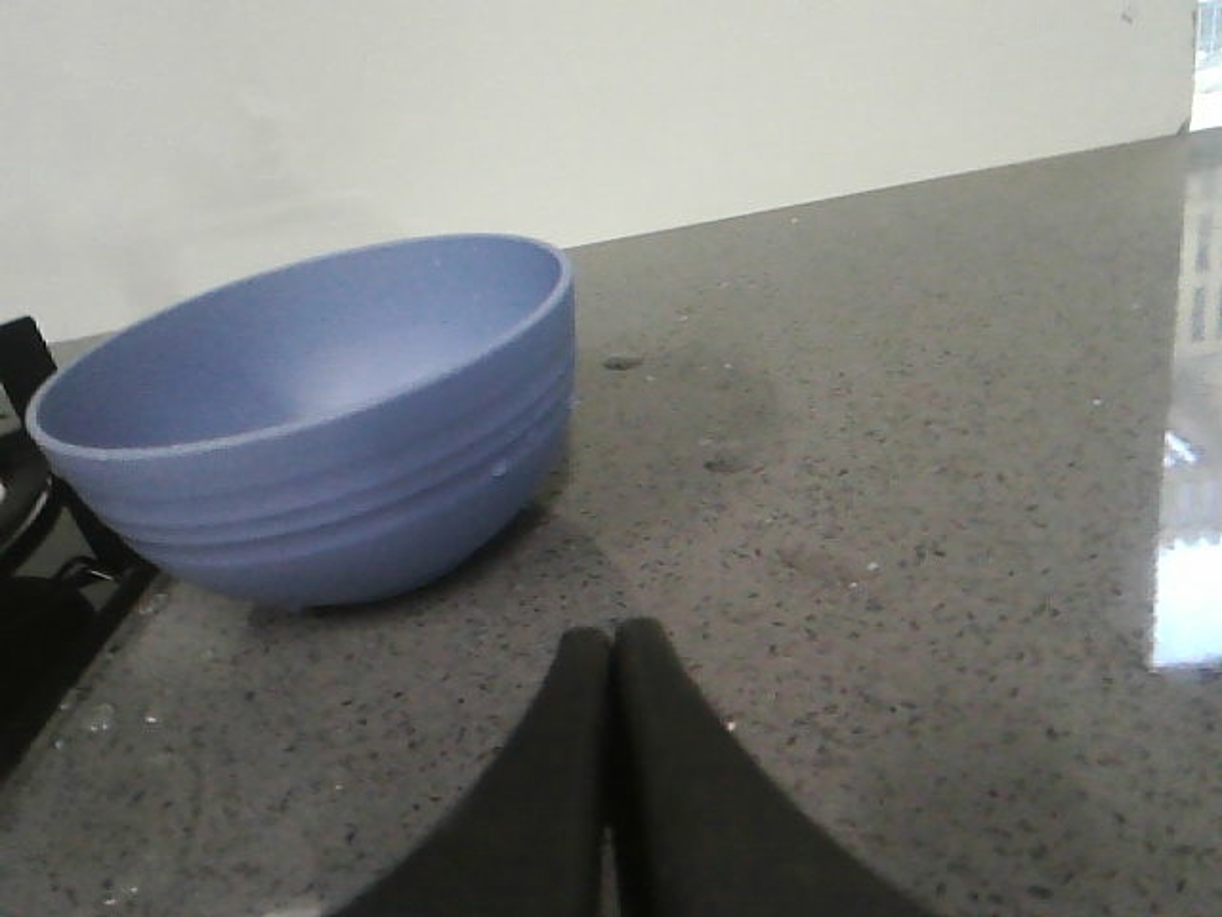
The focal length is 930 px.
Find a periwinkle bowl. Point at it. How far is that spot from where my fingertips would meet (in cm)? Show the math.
Where the fingertips would meet: at (623, 692), depth ≈ 11.7 cm
Periwinkle bowl: at (312, 434), depth ≈ 19.8 cm
Ahead = object depth − fingertip depth = 19.8 − 11.7 = 8.1 cm
Right of the fingertips ≈ -6.5 cm
Down from the fingertips ≈ -3.3 cm
Distance = √(ahead² + right² + down²) = √(8.1² + (-6.5)² + (-3.3)²) = 10.9 cm
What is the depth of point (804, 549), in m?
0.248
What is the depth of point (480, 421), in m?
0.218
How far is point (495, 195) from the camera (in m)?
0.555
